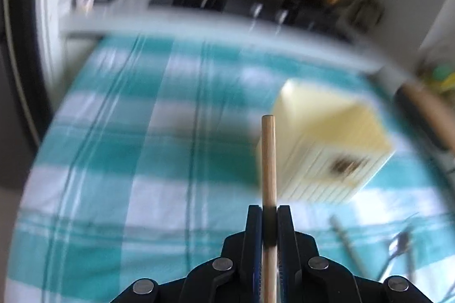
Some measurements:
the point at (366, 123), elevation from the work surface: 10.6 centimetres
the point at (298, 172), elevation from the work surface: 7.1 centimetres
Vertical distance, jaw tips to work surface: 18.6 centimetres
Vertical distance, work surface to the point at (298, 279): 22.8 centimetres
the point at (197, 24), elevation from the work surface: 5.0 centimetres
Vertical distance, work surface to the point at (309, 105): 9.5 centimetres
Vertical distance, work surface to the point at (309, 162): 9.3 centimetres
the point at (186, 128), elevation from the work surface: 0.0 centimetres
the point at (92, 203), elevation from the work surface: 0.0 centimetres
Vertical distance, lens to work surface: 29.9 centimetres
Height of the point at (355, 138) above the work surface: 7.6 centimetres
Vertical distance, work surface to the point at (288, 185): 4.1 centimetres
